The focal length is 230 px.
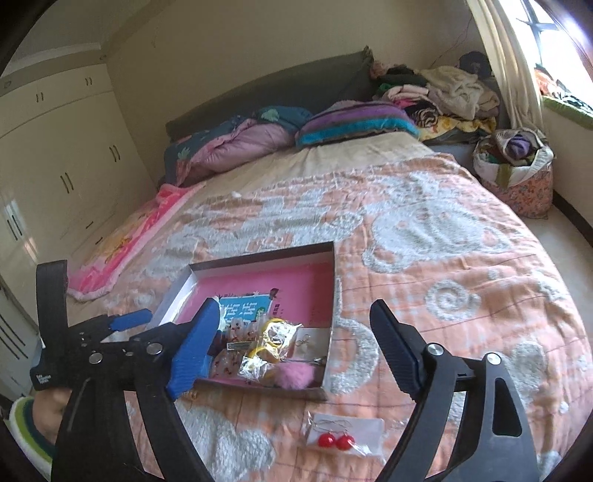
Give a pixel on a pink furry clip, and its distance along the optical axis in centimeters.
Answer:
(292,376), 18.2 centimeters

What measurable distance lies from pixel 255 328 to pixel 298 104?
1.934 m

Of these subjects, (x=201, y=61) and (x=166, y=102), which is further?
(x=166, y=102)

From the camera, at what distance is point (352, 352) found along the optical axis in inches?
8.97

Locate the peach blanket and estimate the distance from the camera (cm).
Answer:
(445, 259), 28.0 cm

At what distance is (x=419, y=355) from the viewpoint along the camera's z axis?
7.1 cm

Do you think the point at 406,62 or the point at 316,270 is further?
the point at 406,62

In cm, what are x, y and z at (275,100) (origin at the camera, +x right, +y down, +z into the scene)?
(-16.7, -125.3, 172.0)

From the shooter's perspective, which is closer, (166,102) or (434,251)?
(434,251)

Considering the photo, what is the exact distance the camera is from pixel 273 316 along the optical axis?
303mm

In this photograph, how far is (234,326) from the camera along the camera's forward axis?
284 mm

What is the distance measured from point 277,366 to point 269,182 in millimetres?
738

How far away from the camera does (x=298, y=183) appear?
70.1cm

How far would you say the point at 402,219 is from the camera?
399 mm

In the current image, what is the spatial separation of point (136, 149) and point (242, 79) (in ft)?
5.572

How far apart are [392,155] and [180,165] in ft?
3.935

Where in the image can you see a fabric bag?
(519, 174)

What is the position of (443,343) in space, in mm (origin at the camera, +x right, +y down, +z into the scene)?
(162, 109, 191)

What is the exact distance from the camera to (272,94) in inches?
67.11

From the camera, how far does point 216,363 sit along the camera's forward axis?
0.247 m
